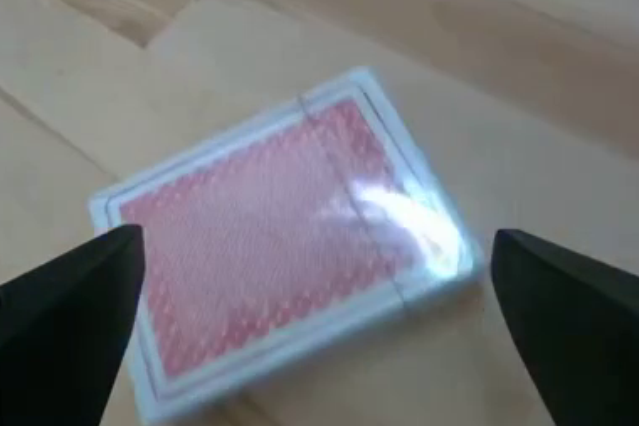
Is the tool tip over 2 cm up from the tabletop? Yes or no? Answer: Yes
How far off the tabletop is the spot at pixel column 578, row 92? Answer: Measured up from the tabletop, the spot at pixel column 578, row 92 is at 0.0 cm.
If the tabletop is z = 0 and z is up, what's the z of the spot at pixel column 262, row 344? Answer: Relative to the tabletop, the height of the spot at pixel column 262, row 344 is 1.8 cm.
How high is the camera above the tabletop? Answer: The lens's height over the tabletop is 15.2 cm.
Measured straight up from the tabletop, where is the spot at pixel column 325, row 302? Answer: Measured up from the tabletop, the spot at pixel column 325, row 302 is at 1.8 cm.
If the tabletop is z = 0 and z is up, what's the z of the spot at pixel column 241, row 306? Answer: The spot at pixel column 241, row 306 is 1.8 cm above the tabletop.
